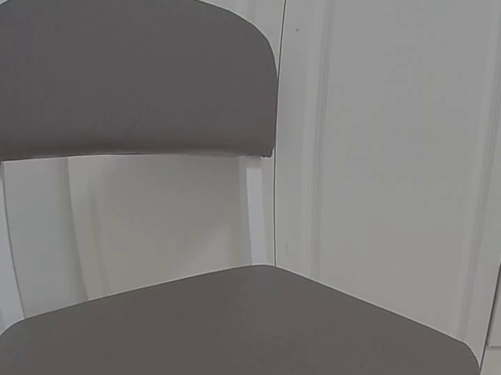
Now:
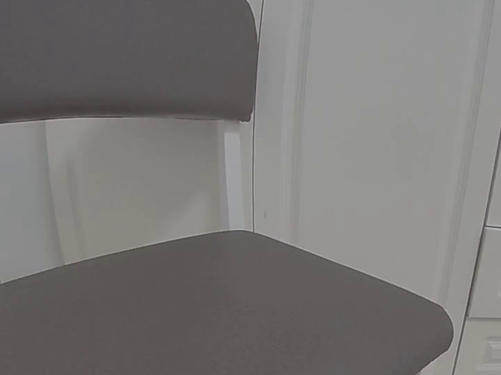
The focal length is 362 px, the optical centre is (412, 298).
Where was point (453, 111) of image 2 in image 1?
[470, 144]
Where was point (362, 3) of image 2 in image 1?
[378, 38]
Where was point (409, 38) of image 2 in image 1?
[425, 72]
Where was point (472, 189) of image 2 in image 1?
[490, 219]
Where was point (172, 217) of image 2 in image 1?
[194, 250]
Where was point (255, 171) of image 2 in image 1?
[277, 206]
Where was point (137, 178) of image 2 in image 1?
[160, 212]
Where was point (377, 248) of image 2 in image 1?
[397, 280]
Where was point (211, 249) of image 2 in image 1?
[236, 286]
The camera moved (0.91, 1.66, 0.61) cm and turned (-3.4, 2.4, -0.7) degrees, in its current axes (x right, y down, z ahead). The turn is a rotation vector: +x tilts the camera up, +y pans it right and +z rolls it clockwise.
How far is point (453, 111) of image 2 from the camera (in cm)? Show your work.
Same point in image 1: (470, 144)
Lens distortion: too large to triangulate
Depth by eye ≈ 54.0 cm
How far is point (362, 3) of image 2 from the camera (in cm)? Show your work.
Same point in image 1: (378, 38)
Lens distortion: too large to triangulate
Depth by eye ≈ 44.4 cm
